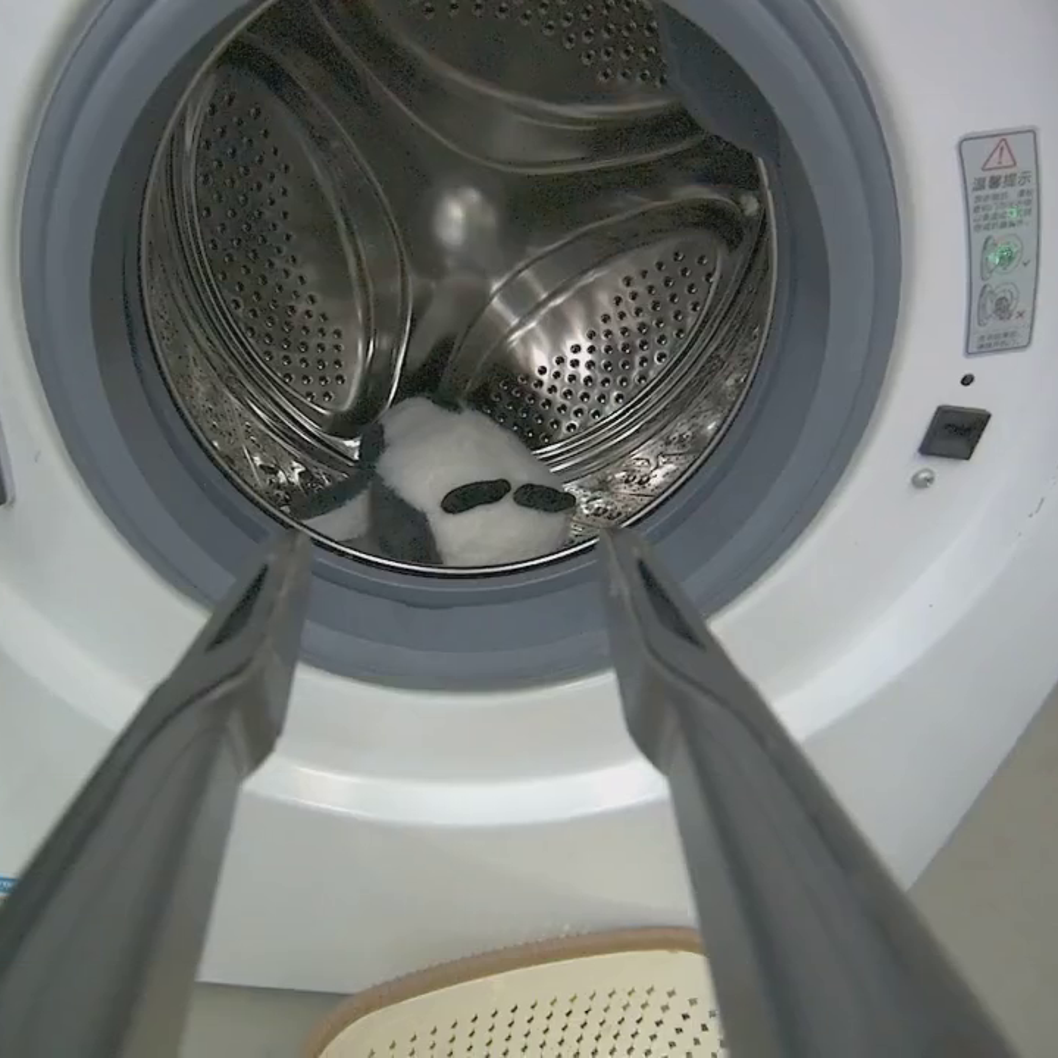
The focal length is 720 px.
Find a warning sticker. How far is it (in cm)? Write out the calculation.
Location: (998, 241)
Edges: (997, 133), (1005, 352)
Span in pixels = √((1005 - 997)² + (352 - 133)²) = 219 px
True span ≈ 8.2 cm
Depth = focal length × true span / span in pixels = 720 × 8.2 / 219 = 27.0 cm
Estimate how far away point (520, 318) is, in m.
0.67
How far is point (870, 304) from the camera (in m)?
0.26
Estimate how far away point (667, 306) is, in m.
0.66
